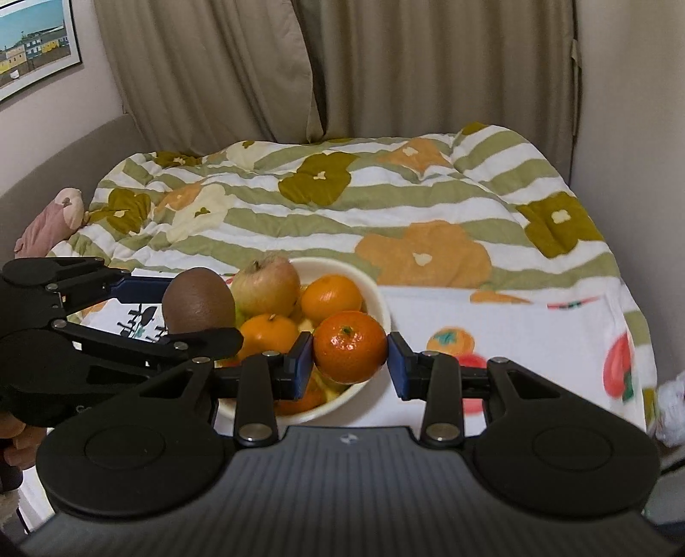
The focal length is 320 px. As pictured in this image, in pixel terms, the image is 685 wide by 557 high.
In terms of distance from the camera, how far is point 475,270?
590 mm

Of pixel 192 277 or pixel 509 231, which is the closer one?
pixel 192 277

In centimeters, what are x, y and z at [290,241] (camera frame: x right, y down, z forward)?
(-13.8, -5.2, 77.9)

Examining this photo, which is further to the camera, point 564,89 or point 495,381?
point 564,89

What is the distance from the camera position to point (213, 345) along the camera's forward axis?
0.500ft

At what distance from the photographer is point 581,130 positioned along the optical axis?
35.51 inches

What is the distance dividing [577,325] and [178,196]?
4.024 feet

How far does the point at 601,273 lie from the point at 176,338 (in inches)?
25.44

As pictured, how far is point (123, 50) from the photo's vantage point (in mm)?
1070

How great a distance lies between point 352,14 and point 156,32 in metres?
0.954

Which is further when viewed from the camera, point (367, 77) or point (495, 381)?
point (367, 77)

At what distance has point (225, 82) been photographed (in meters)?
1.150

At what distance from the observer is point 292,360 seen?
102 millimetres

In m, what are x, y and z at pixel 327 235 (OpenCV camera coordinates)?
(-0.046, -0.065, 0.756)

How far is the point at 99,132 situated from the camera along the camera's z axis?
3.695 ft

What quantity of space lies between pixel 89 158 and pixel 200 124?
1.982 ft

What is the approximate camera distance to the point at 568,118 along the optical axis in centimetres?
92.6

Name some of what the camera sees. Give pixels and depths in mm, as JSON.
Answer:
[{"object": "tabletop", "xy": [513, 317], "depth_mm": 298}, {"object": "apple", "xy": [266, 289], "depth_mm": 298}, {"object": "white bowl", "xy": [377, 295], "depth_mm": 307}, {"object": "small mandarin", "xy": [350, 347], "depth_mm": 125}]
